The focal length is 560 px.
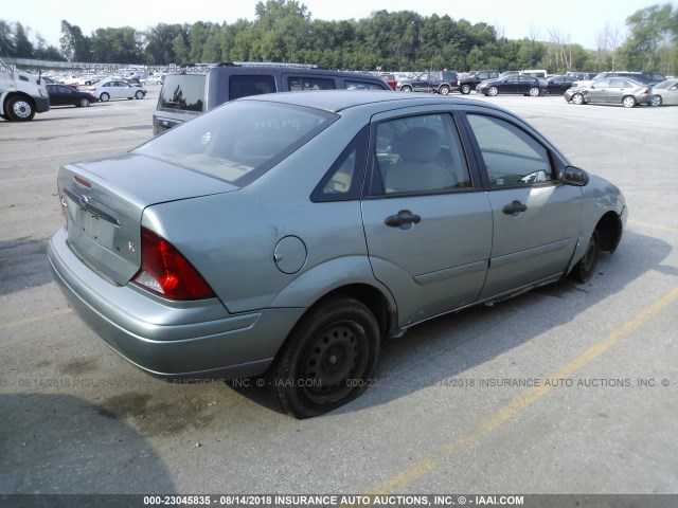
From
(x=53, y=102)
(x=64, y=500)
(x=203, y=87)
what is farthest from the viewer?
(x=53, y=102)

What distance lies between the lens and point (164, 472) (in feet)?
8.77

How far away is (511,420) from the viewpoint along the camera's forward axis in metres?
3.15

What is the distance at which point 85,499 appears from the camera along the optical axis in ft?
8.18

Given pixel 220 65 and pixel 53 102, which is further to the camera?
pixel 53 102

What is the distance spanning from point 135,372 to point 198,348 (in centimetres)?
119

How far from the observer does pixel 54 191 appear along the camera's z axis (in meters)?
8.50

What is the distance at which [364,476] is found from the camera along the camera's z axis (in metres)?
2.69

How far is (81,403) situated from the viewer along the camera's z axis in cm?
319

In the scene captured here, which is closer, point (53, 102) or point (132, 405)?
point (132, 405)

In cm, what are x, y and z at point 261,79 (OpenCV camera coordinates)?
(-105, -234, 755)

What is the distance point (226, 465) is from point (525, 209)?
2.63 meters

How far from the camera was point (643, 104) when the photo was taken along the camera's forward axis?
30484mm

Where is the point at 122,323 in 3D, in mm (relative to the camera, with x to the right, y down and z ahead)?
(-1023, 328, 2658)

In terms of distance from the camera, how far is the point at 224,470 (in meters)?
2.70

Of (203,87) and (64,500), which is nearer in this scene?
(64,500)

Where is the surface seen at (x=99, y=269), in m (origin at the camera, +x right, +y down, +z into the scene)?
(-1.26, 0.08, 2.96)

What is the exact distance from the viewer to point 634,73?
36281 mm

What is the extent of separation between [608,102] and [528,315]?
3092 centimetres

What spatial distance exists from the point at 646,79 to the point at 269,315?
40.5 m

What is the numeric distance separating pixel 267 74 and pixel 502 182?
183 inches

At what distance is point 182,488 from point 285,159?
169 cm

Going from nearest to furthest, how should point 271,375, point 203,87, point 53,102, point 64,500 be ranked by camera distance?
point 64,500 < point 271,375 < point 203,87 < point 53,102
